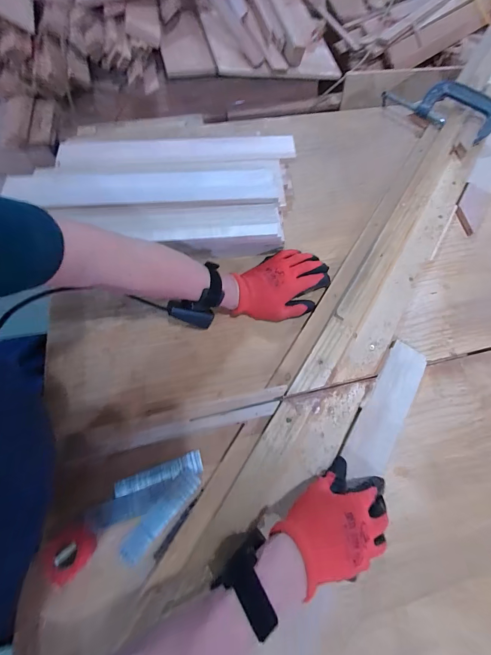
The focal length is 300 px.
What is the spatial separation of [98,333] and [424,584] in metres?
0.579

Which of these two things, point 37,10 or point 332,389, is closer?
point 332,389

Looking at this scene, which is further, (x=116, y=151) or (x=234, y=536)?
(x=116, y=151)

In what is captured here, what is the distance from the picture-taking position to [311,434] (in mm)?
453

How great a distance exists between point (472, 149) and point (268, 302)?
1.975 ft

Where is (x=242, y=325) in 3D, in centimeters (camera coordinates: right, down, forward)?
(0.0, -1.1, 52.3)

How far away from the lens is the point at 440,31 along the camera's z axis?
0.912 meters

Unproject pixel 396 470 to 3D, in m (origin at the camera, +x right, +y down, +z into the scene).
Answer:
(0.225, 0.200, 0.454)

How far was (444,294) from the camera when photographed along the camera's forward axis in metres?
0.511

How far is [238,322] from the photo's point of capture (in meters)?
0.525

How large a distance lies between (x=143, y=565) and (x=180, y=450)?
0.410ft

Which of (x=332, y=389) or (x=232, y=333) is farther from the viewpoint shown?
(x=232, y=333)

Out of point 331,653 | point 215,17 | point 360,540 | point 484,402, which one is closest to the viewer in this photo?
point 360,540

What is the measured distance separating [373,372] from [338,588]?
0.271m

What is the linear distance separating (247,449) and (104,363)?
0.264 meters

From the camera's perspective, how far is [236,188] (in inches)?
18.70

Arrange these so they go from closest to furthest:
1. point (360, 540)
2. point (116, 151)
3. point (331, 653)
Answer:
1. point (360, 540)
2. point (331, 653)
3. point (116, 151)

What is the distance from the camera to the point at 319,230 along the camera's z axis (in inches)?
21.78

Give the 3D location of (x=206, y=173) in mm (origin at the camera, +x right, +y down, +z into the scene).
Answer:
(-64, -268, 482)

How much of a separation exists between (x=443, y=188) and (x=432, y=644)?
0.704 meters

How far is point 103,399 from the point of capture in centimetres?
50.9

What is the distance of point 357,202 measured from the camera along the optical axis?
55.2 centimetres

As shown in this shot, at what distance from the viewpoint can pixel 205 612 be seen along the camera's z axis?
0.324 meters
